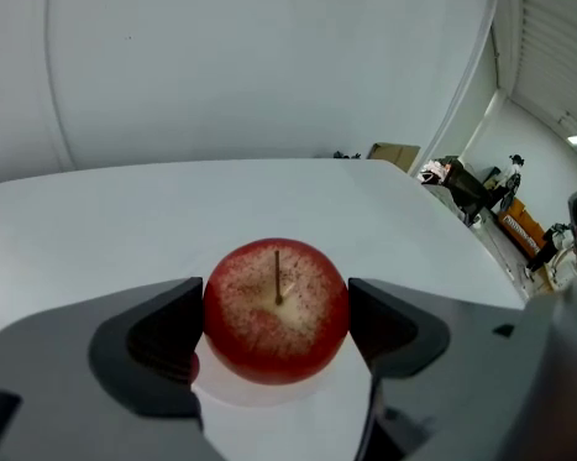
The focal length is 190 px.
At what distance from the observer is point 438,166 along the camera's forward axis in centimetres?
198.2

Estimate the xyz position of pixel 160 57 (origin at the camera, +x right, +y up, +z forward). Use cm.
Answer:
(-22.7, 29.4, 19.4)

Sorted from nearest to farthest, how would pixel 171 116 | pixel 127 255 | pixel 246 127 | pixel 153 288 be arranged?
1. pixel 153 288
2. pixel 127 255
3. pixel 171 116
4. pixel 246 127

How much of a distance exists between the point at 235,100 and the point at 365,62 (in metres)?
0.424

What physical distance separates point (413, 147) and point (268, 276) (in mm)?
1313

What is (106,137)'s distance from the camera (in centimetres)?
24.3

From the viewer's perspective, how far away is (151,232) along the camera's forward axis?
20.1 centimetres

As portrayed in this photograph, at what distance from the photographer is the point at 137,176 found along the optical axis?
243 millimetres

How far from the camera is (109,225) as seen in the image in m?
0.184

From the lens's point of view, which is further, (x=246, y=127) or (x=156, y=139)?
(x=246, y=127)

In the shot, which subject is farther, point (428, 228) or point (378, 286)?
point (428, 228)

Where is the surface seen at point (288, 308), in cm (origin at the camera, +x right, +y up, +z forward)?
(0.0, -3.8, 9.0)

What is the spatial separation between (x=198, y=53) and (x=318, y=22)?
287 mm

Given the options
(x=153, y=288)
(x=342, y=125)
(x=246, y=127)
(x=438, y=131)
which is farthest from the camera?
(x=438, y=131)

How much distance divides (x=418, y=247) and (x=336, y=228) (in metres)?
0.165

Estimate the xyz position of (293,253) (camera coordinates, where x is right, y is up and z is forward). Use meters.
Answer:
(0.003, -0.013, 0.106)

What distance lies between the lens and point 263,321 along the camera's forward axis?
0.087 metres

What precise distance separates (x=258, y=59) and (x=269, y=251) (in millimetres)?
411

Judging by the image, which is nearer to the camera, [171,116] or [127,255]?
[127,255]

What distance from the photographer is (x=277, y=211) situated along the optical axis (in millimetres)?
279

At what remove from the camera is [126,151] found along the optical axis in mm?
288

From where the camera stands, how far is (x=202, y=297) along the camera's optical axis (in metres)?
0.100

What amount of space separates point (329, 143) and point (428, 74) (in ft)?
2.181
